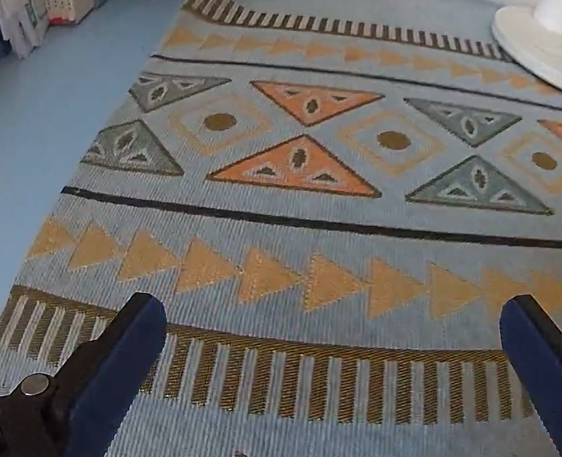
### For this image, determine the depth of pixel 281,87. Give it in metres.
About 0.255 metres

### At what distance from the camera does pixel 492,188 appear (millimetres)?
About 204 millimetres

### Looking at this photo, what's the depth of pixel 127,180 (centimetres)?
About 20.5 centimetres

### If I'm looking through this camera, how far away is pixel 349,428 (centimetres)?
About 13.6 centimetres

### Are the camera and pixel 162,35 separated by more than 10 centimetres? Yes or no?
Yes

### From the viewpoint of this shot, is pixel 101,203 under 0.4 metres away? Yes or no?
Yes

